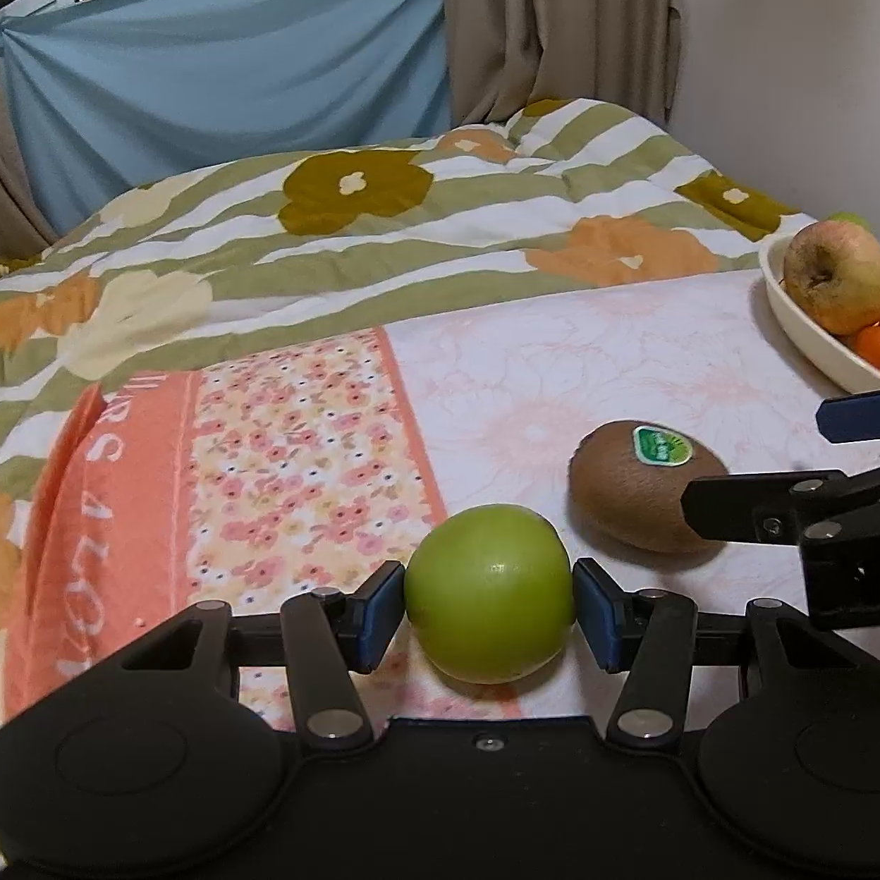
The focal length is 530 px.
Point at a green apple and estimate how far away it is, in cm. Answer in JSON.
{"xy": [489, 582], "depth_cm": 13.0}
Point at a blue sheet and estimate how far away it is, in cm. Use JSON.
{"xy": [147, 82], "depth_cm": 84.2}
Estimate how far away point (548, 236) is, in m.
0.72
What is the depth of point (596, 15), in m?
0.98
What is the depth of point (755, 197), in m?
0.81
